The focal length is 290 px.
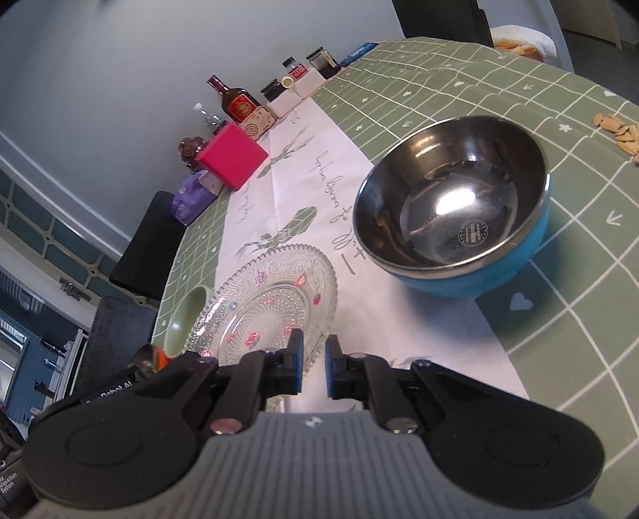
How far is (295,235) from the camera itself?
0.375 metres

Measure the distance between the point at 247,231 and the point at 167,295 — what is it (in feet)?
0.872

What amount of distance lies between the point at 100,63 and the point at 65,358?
6.274 ft

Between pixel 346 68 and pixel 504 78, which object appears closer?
pixel 504 78

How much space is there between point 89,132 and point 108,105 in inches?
5.58

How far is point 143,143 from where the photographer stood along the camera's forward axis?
2.941ft

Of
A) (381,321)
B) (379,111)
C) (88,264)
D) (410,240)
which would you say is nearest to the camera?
(410,240)

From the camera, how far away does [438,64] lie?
0.395 metres

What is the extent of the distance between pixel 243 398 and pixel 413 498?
0.152 feet

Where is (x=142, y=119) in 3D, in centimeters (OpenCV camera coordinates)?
(-60.8, -53.0, 83.5)

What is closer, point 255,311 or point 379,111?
point 255,311

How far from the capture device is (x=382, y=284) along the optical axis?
0.788ft

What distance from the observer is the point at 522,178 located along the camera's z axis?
14.2 cm

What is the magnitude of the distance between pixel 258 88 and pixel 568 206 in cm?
94.8

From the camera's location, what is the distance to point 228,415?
0.060 meters

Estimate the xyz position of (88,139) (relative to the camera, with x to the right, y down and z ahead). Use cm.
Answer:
(-87.1, -50.0, 82.6)

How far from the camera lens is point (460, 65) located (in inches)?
13.52

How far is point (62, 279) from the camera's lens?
142.0 cm

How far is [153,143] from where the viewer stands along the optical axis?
907mm

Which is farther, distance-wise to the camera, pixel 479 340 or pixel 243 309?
pixel 243 309

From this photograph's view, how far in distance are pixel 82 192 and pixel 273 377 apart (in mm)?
1365

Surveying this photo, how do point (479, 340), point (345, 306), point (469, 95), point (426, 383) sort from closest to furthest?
point (426, 383)
point (479, 340)
point (345, 306)
point (469, 95)

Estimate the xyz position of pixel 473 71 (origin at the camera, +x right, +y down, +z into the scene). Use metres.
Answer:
(0.227, -0.282, 0.313)
